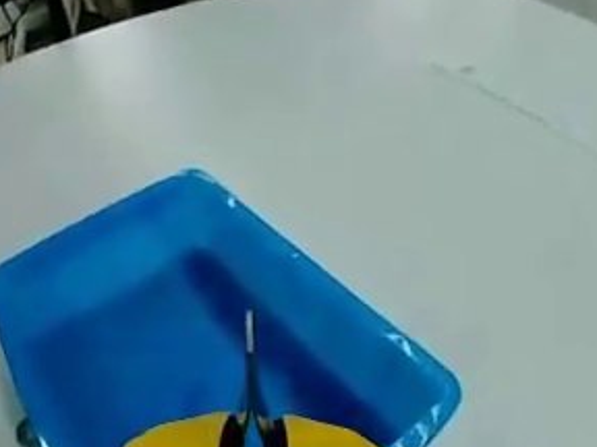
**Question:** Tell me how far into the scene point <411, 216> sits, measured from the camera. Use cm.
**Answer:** 27.0 centimetres

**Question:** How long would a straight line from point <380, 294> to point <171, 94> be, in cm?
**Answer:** 29.3 centimetres

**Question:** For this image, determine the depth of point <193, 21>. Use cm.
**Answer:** 58.8 centimetres

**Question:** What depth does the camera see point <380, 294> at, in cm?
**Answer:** 22.6 centimetres

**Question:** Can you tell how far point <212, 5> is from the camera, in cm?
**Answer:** 66.2 centimetres

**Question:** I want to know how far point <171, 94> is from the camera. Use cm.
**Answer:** 40.2 centimetres

